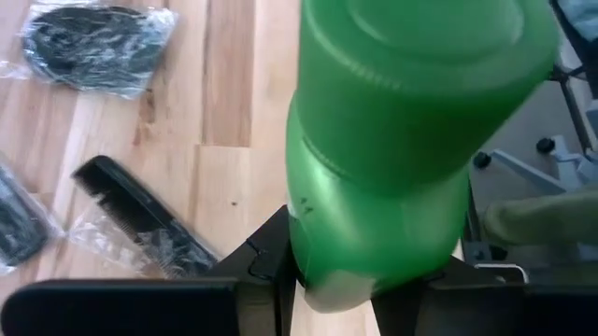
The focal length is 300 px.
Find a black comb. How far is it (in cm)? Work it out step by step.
Pixel: (137, 213)
Edges: (127, 235), (160, 203)
Size in the image = sqrt((160 - 127)^2 + (235 - 203)^2) = 46 px
Actual size: about 3.0 cm
Distance from the camera = focal length * actual size / size in the image = 300 * 3.0 / 46 = 19.6 cm
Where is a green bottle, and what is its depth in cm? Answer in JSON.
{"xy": [422, 69], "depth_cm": 3.9}
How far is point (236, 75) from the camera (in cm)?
26.4
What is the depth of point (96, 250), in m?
0.199
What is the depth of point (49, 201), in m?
0.203
